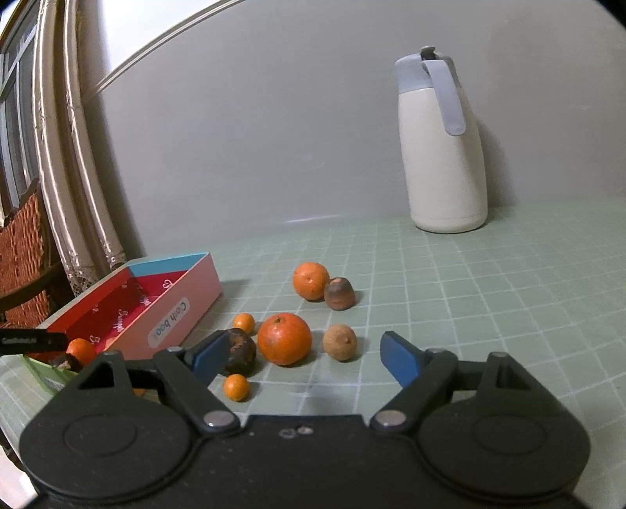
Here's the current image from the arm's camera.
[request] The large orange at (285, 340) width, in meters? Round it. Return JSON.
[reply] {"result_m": 0.04}
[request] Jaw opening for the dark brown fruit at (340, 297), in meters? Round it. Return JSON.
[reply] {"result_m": 0.03}
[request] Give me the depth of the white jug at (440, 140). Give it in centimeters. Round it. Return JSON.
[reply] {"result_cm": 34}
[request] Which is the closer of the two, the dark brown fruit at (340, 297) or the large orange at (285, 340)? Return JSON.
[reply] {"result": "large orange"}
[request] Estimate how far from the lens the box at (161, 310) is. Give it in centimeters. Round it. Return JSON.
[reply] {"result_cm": 26}
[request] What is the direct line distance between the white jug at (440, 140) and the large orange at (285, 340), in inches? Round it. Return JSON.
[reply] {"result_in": 13}
